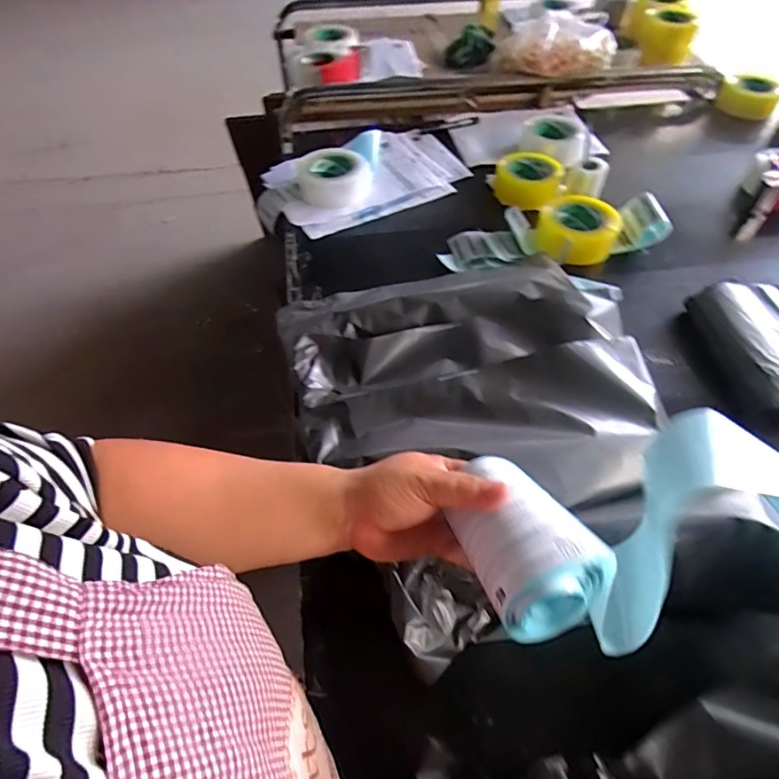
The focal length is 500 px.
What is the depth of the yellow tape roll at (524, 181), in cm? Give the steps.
Edge pixels: (492, 181), (562, 181)
Physical size ≈ 12.6 cm
Apparent size = 562 − 492 = 70 px
Distance = focal length × physical size ÷ apparent size = 500 × 12.6 ÷ 70 = 90.0 cm
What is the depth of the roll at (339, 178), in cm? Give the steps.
Edge pixels: (296, 178), (373, 178)
Physical size ≈ 14.2 cm
Apparent size = 373 − 296 = 77 px
Distance = focal length × physical size ÷ apparent size = 500 × 14.2 ÷ 77 = 92.2 cm
